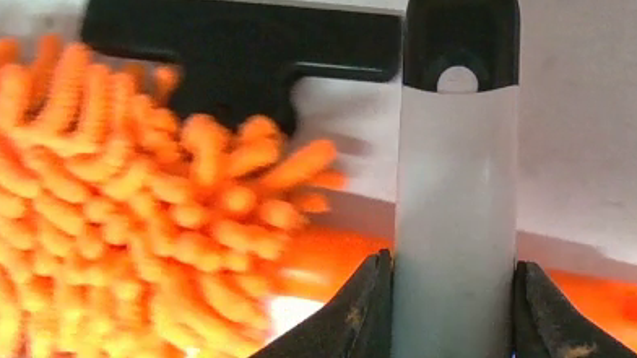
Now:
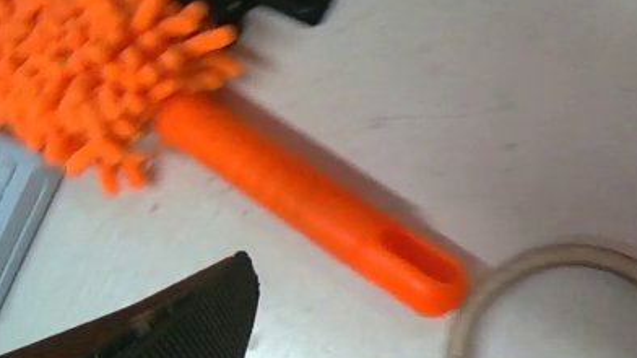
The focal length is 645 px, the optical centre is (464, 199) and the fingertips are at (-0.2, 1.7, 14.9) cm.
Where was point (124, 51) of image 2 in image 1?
[214, 226]
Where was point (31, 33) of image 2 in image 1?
[40, 239]
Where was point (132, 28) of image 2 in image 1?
[203, 188]
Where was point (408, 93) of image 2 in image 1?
[551, 123]
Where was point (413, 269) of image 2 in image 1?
out of view
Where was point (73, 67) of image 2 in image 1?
[148, 268]
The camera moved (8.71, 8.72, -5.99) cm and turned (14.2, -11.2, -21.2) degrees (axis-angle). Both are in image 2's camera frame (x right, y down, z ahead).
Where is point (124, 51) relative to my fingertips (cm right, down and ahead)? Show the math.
Match in image 1: (214, 226)
Lens distortion: small
Without the rotation = (214, 226) rotated by (-14.2, 11.2, 21.2) degrees = (322, 313)
Parallax in y = 313 - 51 = 262 px
Pixels from centre = 313 - 199 = 114 px
Depth = (focal length * move down - pixels from centre * move ahead) / parallax = (645 * 8.72 - 114 * (-5.99)) / 262 = (5624.4 - (-682.86)) / 262 = 6307.26 / 262 = 24.1 cm
Right of the camera = (x - centre x) * depth / focal length = (124 - 464) * 24.1 / 645 = -12.7 cm
Down from the camera = (y - centre y) * depth / focal length = (51 - 199) * 24.1 / 645 = -5.5 cm
Offset = (right, down, depth) - fingertips = (-12.7, -5.5, 24.1) - (-0.2, 1.7, 14.9) = (-12.5, -7.2, 9.2) cm
If I closed now, would that point be between the fingertips? no
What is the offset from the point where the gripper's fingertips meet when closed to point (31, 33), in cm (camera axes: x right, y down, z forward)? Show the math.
Match in image 1: (40, 239)
Lens distortion: small
Without the rotation = (40, 239) rotated by (-14.2, 11.2, 21.2) degrees = (179, 265)
Parallax in y = 265 - 33 = 232 px
Pixels from centre = 265 - 199 = 66 px
Depth = (focal length * move down - pixels from centre * move ahead) / parallax = (645 * 8.72 - 66 * (-5.99)) / 232 = (5624.4 - (-395.34)) / 232 = 6019.74 / 232 = 25.9 cm
Right of the camera: about -17.6 cm
Down from the camera: about -6.7 cm
Offset = (right, down, depth) - fingertips = (-17.6, -6.7, 25.9) - (-0.2, 1.7, 14.9) = (-17.4, -8.4, 11.0) cm
If I closed now, would that point be between the fingertips? no
